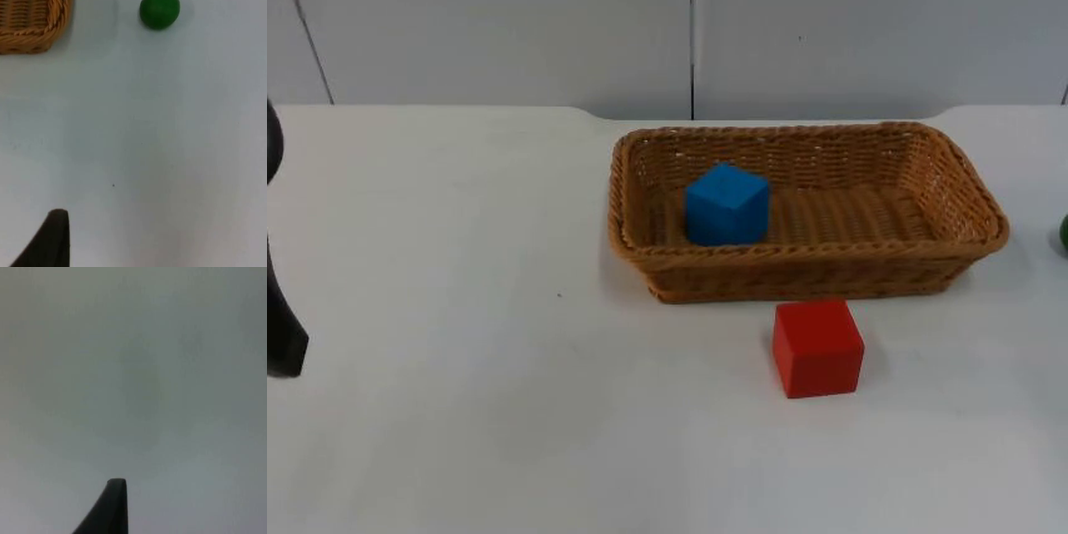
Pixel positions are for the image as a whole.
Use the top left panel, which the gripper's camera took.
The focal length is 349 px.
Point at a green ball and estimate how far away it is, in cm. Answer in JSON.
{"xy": [160, 8], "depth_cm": 37.7}
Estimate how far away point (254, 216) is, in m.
0.344
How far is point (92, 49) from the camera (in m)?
0.407
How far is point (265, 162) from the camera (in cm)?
35.9
